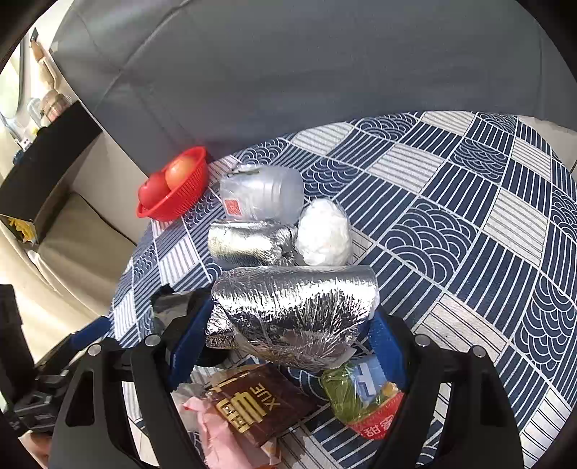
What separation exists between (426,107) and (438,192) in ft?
0.605

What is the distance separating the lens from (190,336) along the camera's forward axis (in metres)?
0.080

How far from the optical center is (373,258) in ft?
0.594

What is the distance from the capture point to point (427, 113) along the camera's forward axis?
0.822 ft

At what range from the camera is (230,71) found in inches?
10.45

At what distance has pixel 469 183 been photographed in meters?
0.171

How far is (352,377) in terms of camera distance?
0.115 meters

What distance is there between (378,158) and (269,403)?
0.911ft

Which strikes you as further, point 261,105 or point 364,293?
point 261,105

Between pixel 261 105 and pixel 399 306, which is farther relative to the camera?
pixel 261 105

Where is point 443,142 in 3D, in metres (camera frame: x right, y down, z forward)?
(0.209, -0.129, 0.217)

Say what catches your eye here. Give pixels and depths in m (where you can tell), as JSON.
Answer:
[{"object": "smaller foil roll", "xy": [245, 245], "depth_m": 0.187}, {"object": "table", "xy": [451, 224], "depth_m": 0.162}, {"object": "green-and-red packet", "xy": [361, 400], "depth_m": 0.104}, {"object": "brown wrapper", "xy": [252, 404], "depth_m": 0.109}, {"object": "crushed clear bottle", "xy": [260, 195]}, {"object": "white wad", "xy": [325, 235], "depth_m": 0.165}]

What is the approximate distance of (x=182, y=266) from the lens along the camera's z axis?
0.287m

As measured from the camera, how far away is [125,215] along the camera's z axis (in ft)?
2.356

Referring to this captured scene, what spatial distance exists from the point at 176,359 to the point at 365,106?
0.371 metres

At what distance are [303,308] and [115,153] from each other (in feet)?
2.127

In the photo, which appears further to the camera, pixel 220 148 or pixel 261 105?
pixel 220 148

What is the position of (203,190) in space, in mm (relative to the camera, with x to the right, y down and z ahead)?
(-149, -89, 376)
